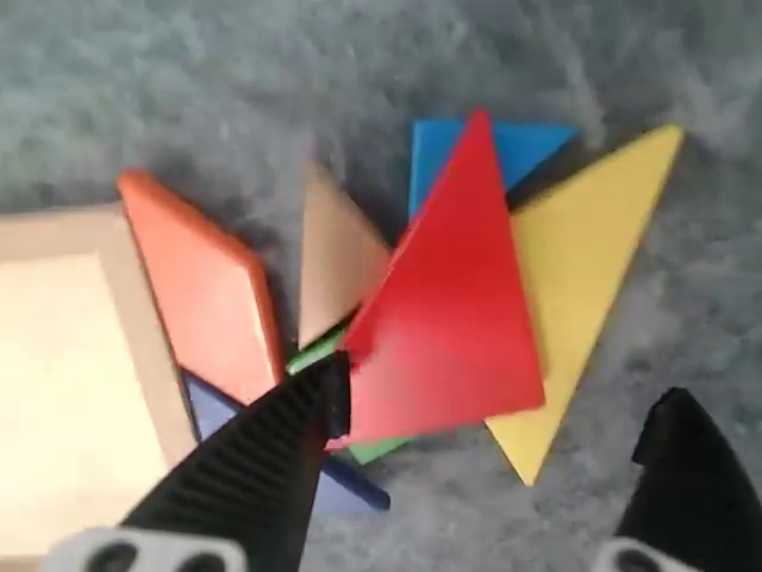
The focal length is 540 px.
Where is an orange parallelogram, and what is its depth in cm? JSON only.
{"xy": [203, 286], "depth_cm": 13.4}
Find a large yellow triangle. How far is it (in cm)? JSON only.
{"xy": [584, 261], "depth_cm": 12.2}
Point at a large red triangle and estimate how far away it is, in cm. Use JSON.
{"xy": [448, 309], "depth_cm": 12.4}
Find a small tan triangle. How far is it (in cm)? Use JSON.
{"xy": [333, 246], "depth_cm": 13.0}
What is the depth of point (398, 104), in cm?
12.1
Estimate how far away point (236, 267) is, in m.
0.131
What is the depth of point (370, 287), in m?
0.131
